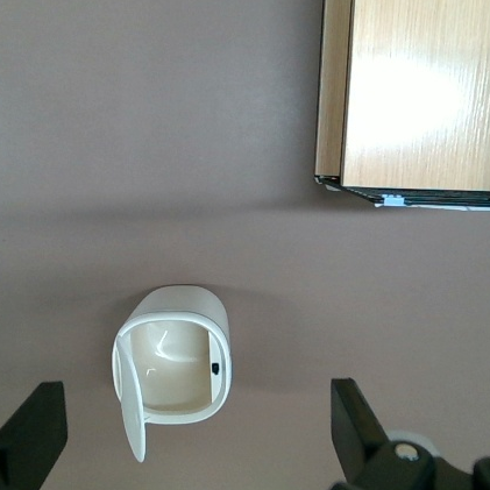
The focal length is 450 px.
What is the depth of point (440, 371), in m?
0.628
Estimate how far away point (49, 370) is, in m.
0.632
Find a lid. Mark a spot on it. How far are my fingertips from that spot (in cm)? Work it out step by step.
Where the fingertips would meet: at (202, 376), depth ≈ 15.5 cm
Lid: at (130, 398), depth ≈ 47.5 cm
Ahead = object depth - fingertip depth = 47.5 - 15.5 = 32.0 cm
Right of the fingertips ≈ -9.7 cm
Down from the fingertips ≈ 13.5 cm
Total distance = √(ahead² + right² + down²) = √(32.0² + (-9.7)² + 13.5²) = 36.1 cm
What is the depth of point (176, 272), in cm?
60.6
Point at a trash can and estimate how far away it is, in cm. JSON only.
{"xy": [172, 346], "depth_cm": 60.9}
